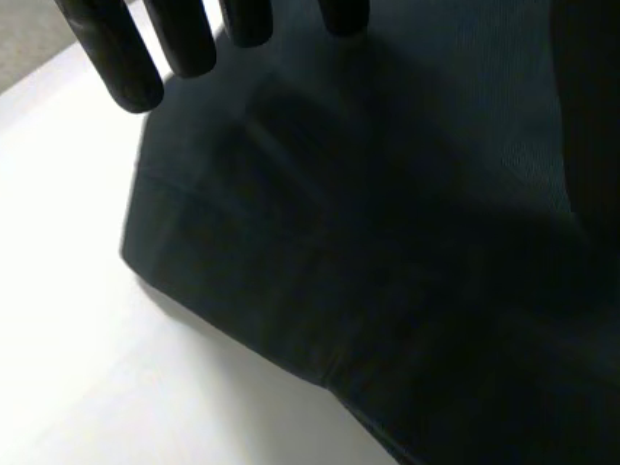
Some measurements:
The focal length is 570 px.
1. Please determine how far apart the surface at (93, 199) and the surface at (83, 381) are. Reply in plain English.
Around 0.12 m.
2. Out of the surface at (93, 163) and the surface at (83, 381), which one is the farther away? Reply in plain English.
I'd go with the surface at (93, 163).
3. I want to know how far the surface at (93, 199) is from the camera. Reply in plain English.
It's roughly 0.30 m from the lens.
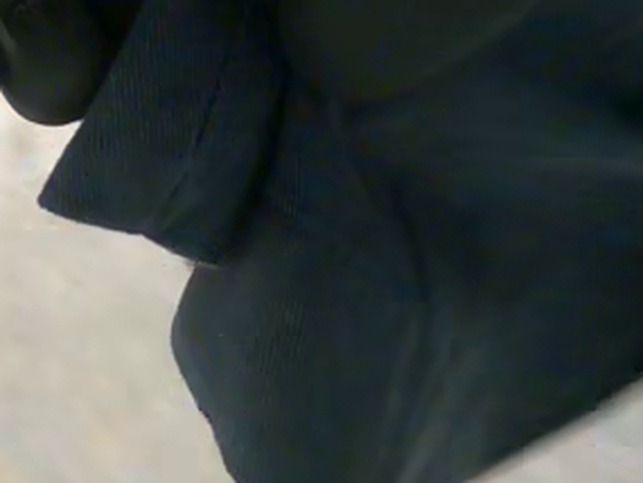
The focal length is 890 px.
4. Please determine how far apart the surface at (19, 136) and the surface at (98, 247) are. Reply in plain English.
Around 0.11 m.
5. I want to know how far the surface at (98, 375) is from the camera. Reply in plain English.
It's roughly 0.57 m from the lens.
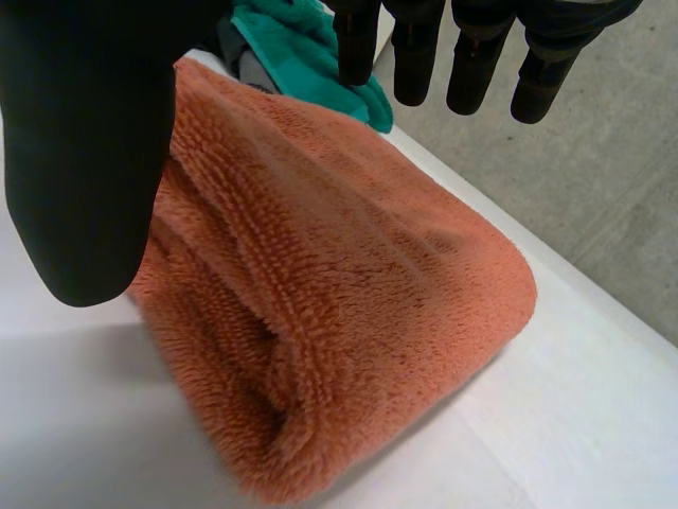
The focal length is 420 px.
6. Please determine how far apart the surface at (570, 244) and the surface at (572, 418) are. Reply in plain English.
Around 0.49 m.
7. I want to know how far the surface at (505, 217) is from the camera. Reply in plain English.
It's roughly 0.66 m from the lens.
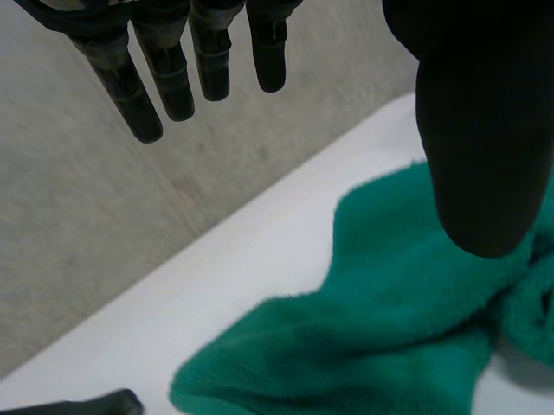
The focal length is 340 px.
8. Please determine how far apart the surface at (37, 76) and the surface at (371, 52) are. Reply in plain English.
Around 0.74 m.
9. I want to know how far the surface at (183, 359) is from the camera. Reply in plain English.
It's roughly 0.34 m from the lens.
